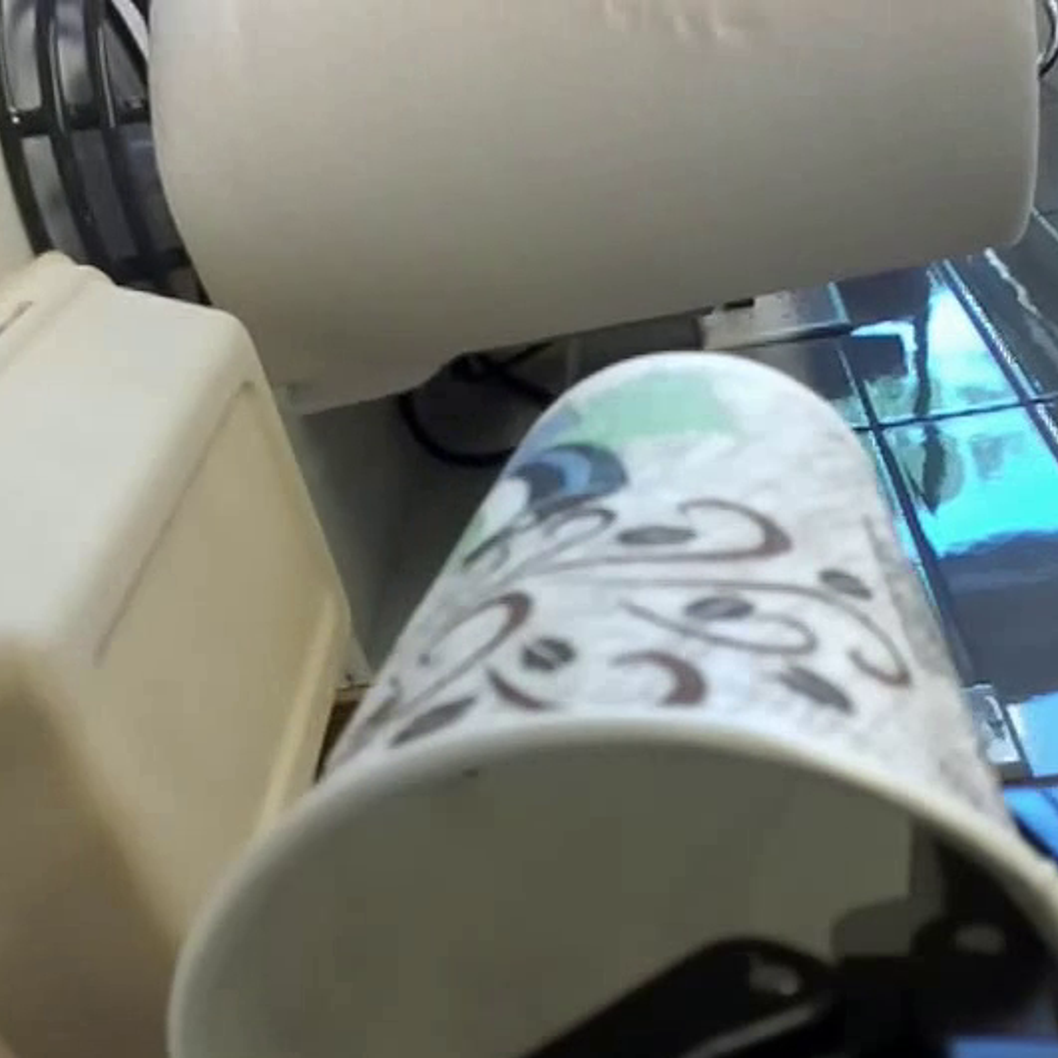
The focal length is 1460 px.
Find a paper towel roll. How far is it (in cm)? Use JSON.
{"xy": [465, 172], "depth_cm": 46.5}
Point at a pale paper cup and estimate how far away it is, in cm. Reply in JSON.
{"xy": [722, 690], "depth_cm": 12.2}
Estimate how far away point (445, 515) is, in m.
0.888
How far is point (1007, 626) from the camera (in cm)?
87.1
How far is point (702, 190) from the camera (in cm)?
47.0
